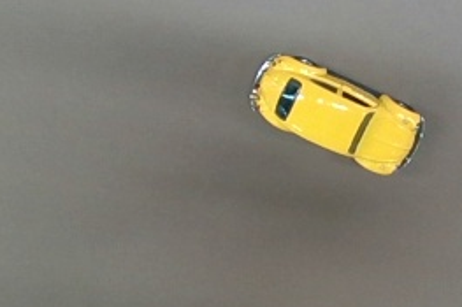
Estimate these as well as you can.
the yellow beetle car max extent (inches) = 4.2
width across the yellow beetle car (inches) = 1.6
